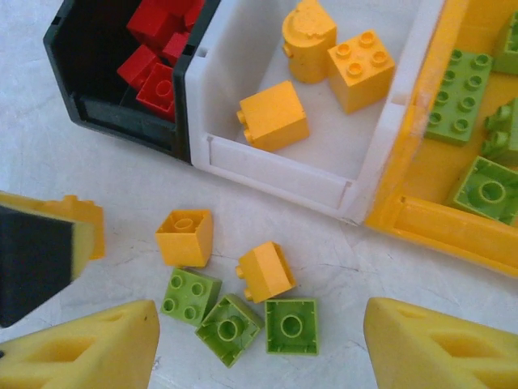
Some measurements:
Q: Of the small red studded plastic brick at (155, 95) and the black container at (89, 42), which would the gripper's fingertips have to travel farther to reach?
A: The black container.
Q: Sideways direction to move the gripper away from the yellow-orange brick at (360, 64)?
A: Left.
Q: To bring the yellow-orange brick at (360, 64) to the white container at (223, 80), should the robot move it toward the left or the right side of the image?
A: Left.
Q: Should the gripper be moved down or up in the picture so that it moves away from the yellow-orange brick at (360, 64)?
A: Down.
